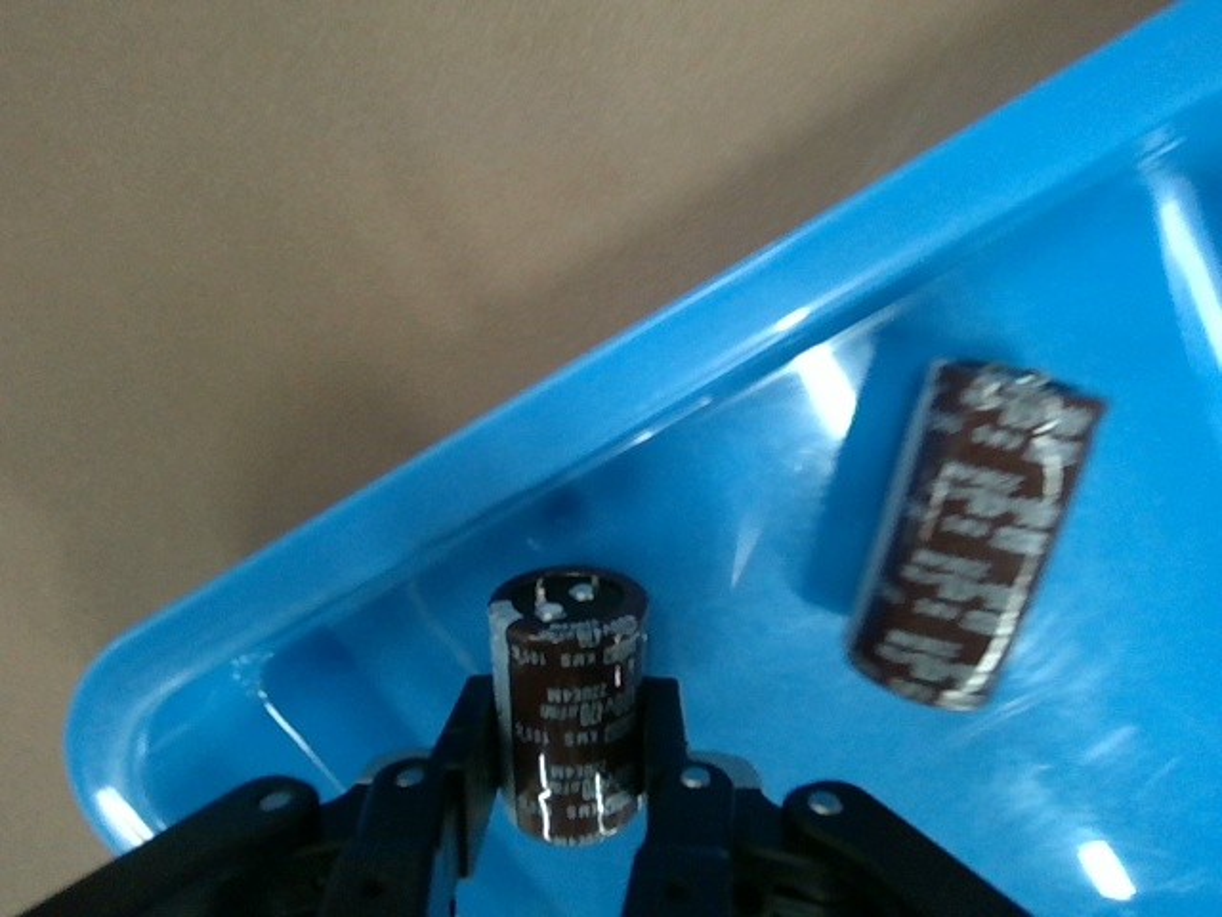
### How wide is the capacitor at (568, 698), so I know how far to open the claw, in millimeters?
Edge to edge, the capacitor at (568, 698) spans 26 mm.

### What is the true length of the capacitor at (568, 698), not its size in pixels, in millimeters?
Along its longest axis, the capacitor at (568, 698) measures 52 mm.

